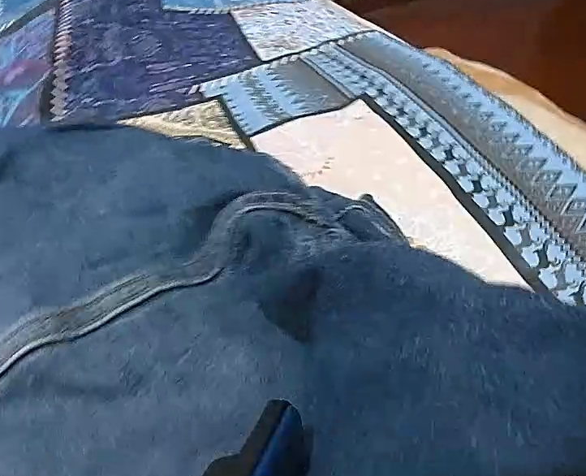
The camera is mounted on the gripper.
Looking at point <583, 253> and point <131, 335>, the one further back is point <583, 253>.
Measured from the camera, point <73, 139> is 8.5 in away.
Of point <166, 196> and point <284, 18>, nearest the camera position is point <166, 196>.
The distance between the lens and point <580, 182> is 10.5 in.
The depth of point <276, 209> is 6.9 in.
